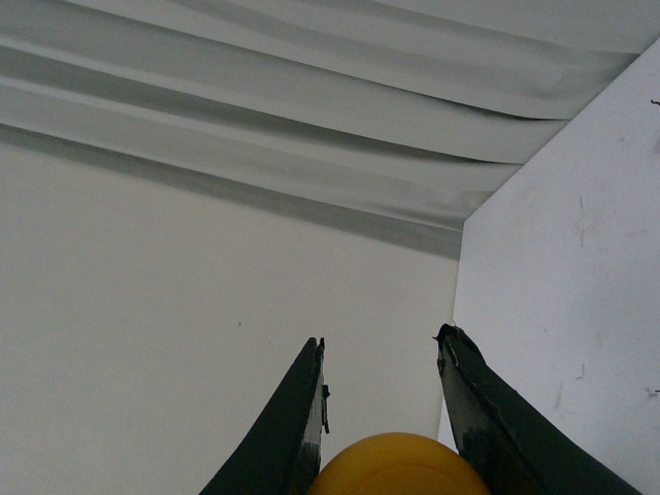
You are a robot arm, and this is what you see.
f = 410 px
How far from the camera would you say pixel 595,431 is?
Close to 15.8 inches.
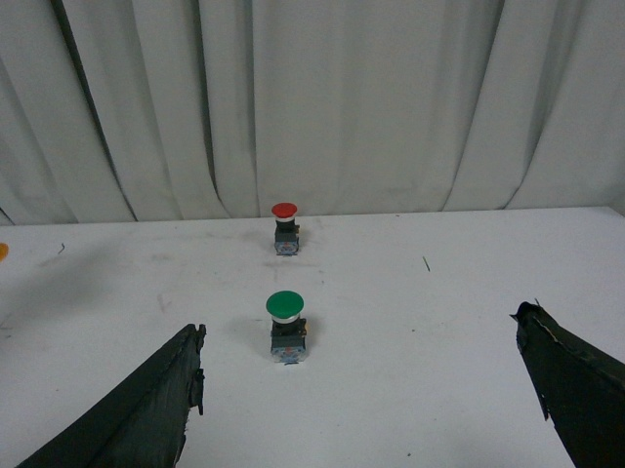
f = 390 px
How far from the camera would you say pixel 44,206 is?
Close to 26.9 inches.
